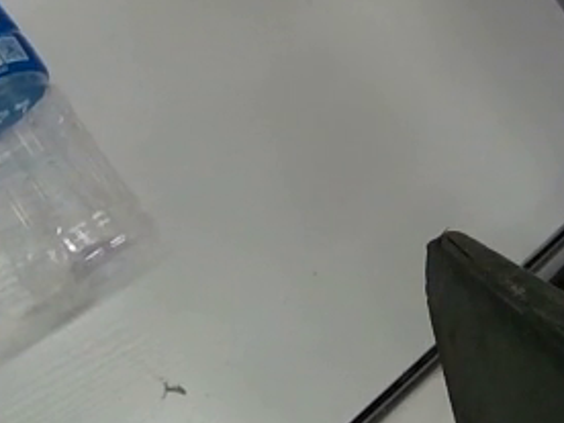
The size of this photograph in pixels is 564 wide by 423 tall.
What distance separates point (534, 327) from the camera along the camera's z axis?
0.327ft

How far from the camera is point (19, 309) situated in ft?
1.215

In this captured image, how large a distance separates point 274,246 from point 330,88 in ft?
0.417

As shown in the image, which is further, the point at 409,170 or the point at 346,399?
the point at 409,170

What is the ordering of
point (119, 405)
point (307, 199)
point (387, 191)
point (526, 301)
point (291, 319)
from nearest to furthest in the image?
point (526, 301)
point (119, 405)
point (291, 319)
point (307, 199)
point (387, 191)

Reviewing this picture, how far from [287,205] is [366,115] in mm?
103

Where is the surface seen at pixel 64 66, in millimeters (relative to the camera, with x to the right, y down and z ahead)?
(-119, -79, 425)

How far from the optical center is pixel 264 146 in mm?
483

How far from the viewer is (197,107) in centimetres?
46.5

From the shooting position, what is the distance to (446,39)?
0.617 metres

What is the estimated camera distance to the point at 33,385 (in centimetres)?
36.3

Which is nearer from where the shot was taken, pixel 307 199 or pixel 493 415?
pixel 493 415

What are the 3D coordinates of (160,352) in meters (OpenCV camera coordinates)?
(-0.061, 0.070, 0.402)

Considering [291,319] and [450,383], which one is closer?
[450,383]

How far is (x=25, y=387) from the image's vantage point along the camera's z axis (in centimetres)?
36.0

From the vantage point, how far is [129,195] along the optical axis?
422mm

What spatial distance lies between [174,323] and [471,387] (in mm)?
298

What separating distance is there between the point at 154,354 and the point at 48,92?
0.146 metres

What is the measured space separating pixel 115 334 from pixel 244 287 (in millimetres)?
81

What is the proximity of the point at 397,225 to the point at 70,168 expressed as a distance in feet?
0.715

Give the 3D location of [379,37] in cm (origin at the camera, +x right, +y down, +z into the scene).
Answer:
(6.9, -12.5, 57.4)

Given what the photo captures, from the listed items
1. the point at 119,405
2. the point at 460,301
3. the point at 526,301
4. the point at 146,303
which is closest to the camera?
the point at 526,301

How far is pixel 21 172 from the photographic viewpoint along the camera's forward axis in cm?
39.3
